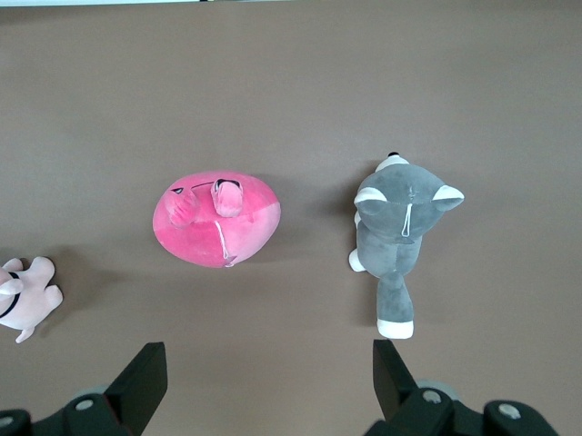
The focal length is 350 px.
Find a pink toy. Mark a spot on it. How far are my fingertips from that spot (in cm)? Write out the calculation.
Where the fingertips would meet: pixel (269, 347), depth ≈ 16.4 cm
Pink toy: pixel (219, 222), depth ≈ 46.9 cm
Ahead = object depth - fingertip depth = 46.9 - 16.4 = 30.5 cm
Right of the fingertips ≈ -8.7 cm
Down from the fingertips ≈ -5.5 cm
Total distance = √(ahead² + right² + down²) = √(30.5² + (-8.7)² + (-5.5)²) = 32.2 cm
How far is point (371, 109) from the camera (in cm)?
59.3
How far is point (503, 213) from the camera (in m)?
0.602
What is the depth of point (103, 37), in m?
0.594
